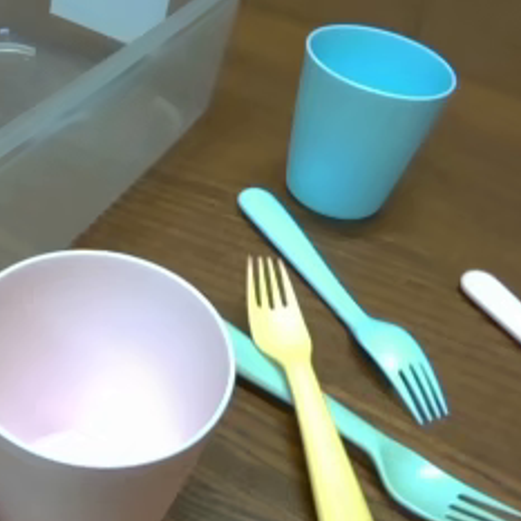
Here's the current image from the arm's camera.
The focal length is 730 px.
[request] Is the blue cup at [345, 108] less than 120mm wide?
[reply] yes
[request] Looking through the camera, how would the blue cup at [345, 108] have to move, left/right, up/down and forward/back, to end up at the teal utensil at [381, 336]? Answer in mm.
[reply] right: 10mm / down: 108mm / back: 24mm
